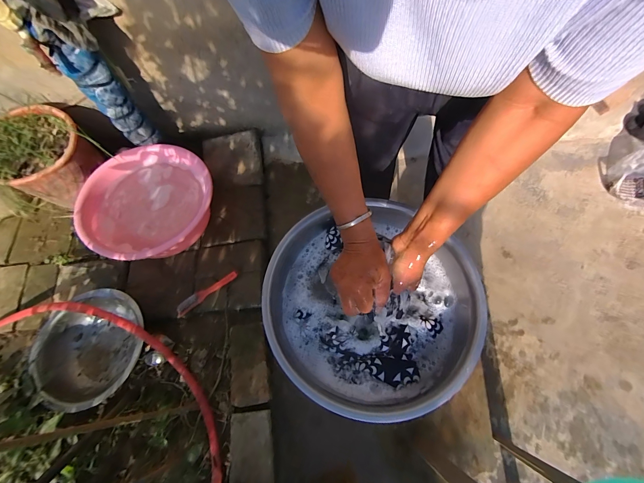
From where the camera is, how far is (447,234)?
0.391 metres

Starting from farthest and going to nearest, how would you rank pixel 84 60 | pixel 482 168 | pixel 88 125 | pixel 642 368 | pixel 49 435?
pixel 88 125
pixel 642 368
pixel 84 60
pixel 49 435
pixel 482 168

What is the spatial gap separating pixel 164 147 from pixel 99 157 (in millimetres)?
256

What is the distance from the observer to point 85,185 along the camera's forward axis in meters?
0.995

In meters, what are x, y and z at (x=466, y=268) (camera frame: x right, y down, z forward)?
(0.255, 0.048, 0.512)

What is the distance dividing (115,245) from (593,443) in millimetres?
1550

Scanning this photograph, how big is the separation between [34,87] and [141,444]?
1.193 meters

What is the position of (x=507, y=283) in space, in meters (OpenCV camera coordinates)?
(0.646, 0.147, 1.011)

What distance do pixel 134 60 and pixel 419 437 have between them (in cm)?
144.8

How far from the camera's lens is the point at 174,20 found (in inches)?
33.25

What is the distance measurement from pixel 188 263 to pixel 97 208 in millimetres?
353

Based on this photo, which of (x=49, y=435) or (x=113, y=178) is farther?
(x=113, y=178)

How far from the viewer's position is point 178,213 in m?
1.008

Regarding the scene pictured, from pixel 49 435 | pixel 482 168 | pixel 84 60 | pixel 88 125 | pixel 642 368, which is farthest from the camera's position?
pixel 88 125

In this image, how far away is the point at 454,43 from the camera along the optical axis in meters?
0.224

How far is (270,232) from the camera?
1.103 meters

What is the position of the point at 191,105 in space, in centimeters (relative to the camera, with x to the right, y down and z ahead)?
(-49.1, -51.2, 109.5)

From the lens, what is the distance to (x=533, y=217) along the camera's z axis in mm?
1101

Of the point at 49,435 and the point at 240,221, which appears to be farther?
the point at 240,221

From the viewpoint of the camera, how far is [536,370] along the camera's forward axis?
899mm

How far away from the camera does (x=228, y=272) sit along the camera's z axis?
40.36 inches

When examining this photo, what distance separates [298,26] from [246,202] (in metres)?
0.932

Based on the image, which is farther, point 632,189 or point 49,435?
point 632,189
